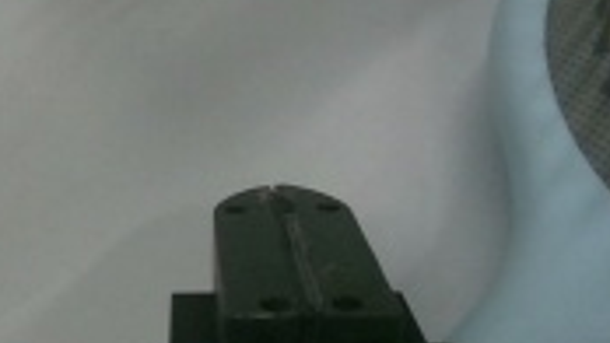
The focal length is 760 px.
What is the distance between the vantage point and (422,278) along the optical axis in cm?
12.1

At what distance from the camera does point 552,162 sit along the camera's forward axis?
0.09 m

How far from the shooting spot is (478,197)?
127mm

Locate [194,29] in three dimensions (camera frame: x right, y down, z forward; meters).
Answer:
(-0.020, -0.026, 0.137)

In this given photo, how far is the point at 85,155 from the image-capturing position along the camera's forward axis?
12.6 cm

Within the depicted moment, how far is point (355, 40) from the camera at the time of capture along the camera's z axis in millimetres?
138

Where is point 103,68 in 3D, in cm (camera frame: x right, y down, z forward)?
(-3.6, -1.8, 13.3)

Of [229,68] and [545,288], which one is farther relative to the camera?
[229,68]

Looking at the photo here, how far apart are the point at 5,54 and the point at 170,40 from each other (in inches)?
1.18

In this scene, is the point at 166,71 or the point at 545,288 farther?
the point at 166,71

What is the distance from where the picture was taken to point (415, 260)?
122 millimetres

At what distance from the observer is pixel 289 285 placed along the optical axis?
7.9cm

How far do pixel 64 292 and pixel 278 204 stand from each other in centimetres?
4.3

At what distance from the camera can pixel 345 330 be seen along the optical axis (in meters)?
0.07

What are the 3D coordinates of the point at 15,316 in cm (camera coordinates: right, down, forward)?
(-4.5, 2.3, 11.4)

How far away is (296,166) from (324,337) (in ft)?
0.18

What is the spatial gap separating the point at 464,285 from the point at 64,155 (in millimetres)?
68

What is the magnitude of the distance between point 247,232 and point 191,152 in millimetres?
41

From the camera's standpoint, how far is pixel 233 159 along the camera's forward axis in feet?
0.42

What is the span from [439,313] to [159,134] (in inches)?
2.13
